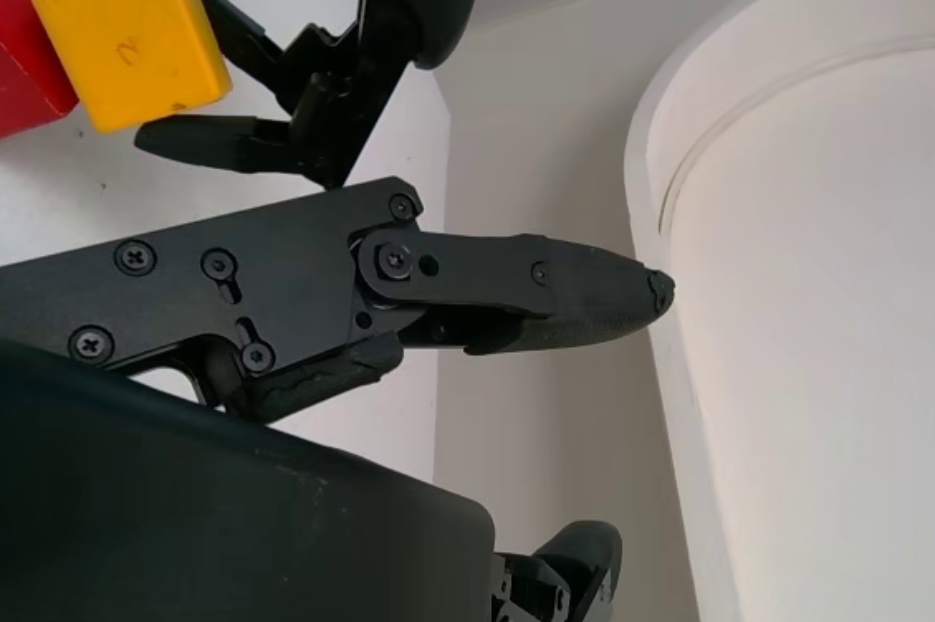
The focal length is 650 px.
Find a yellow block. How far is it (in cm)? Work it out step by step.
Position in the image: (126, 23)
Opposite edges: (63, 63), (206, 16)
Size in pixels = sqrt((206 - 63)^2 + (63 - 16)^2) = 151 px
Actual size: about 5.3 cm
Distance from the camera = focal length * actual size / size in pixels = 650 * 5.3 / 151 = 22.8 cm
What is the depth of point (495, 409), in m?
0.703
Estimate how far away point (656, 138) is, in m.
0.724
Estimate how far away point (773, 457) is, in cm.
55.3
